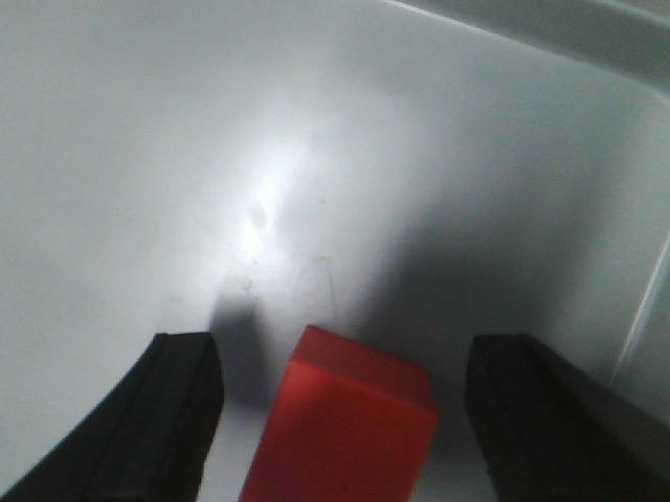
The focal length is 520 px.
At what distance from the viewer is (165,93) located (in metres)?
0.162

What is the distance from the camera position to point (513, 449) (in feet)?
0.271

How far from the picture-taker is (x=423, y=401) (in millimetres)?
118

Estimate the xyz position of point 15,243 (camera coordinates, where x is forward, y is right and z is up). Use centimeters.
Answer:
(17.1, -10.5, -0.4)

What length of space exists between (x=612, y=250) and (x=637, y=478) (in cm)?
9.7

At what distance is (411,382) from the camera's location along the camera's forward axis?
0.132 meters

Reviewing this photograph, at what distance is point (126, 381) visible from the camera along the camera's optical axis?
96 mm

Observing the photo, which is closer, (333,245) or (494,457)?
(494,457)

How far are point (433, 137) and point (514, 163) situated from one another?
24 mm

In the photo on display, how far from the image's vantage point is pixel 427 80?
0.496 ft

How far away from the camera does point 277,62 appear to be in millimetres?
156

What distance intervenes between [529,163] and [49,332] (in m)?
0.160

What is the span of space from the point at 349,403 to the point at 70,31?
14.8 cm

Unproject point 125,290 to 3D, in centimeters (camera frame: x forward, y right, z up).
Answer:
(16.8, -6.8, -1.9)

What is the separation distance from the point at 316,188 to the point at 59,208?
85 mm

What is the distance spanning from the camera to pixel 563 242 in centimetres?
15.2

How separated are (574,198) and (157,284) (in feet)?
0.425

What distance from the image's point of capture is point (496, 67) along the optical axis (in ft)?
0.488

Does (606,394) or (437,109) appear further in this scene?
(437,109)

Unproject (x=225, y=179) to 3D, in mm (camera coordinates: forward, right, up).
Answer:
(161, -34, 17)

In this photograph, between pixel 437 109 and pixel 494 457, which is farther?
pixel 437 109
